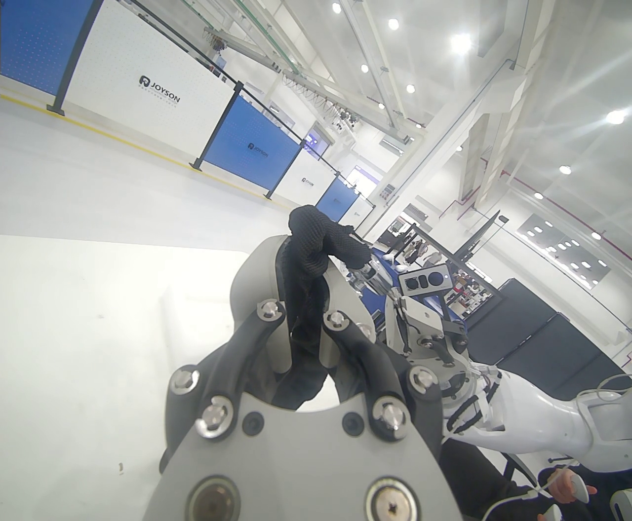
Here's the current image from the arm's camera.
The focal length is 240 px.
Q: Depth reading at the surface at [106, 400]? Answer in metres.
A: It's about 0.27m away.
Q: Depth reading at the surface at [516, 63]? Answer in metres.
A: It's about 2.55m away.
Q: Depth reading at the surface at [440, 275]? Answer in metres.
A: It's about 0.30m away.
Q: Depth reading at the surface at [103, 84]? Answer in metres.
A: It's about 2.13m away.
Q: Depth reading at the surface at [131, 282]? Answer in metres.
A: It's about 0.43m away.
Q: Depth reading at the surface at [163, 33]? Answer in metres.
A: It's about 2.11m away.
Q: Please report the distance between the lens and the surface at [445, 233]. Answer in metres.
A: Estimated at 6.16m.
